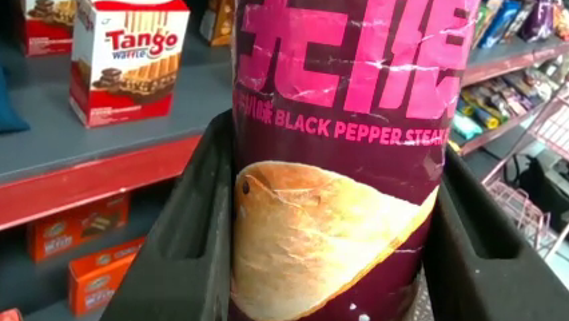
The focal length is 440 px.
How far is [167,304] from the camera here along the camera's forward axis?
7.4 cm

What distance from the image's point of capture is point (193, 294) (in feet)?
0.247

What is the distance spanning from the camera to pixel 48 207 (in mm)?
384

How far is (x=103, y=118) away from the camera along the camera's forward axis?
17.04 inches

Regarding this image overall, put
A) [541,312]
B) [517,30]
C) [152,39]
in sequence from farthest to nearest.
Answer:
1. [517,30]
2. [152,39]
3. [541,312]

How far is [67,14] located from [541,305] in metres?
0.545

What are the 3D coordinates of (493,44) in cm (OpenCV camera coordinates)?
(55.4, -30.9, 114.4)

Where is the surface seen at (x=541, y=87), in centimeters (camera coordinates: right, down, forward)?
(115.2, -32.9, 193.6)

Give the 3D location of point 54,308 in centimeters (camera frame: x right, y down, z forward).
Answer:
(-34.7, 22.1, 66.4)

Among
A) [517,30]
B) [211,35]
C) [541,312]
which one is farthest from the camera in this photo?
[517,30]

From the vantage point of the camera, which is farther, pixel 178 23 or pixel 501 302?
pixel 178 23

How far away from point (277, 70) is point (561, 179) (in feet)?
6.965

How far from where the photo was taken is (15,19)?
48.7 centimetres

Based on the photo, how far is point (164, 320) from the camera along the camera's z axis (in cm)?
7.1

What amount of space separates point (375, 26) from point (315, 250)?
4.5cm

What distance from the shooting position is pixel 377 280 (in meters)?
0.093

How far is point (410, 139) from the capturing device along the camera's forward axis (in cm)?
8.4

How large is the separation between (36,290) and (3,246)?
0.302 feet

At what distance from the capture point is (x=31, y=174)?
1.209 feet

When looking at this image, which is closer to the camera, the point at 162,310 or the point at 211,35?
the point at 162,310

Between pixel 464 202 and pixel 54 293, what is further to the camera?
pixel 54 293

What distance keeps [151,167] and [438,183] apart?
1.294 feet

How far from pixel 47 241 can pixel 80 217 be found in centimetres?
5.8
